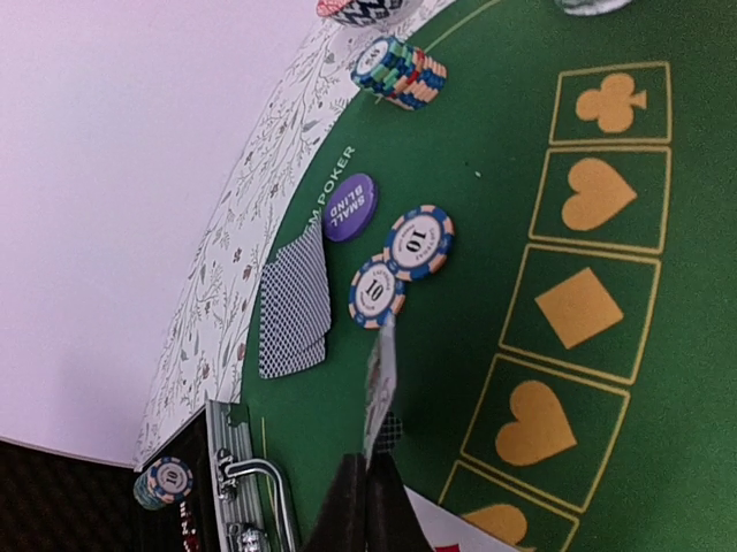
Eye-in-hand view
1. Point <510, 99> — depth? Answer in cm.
17.7 cm
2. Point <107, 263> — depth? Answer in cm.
41.8 cm
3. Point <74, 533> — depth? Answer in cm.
24.5 cm
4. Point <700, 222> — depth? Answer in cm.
9.8 cm
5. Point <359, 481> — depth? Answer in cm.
7.8 cm
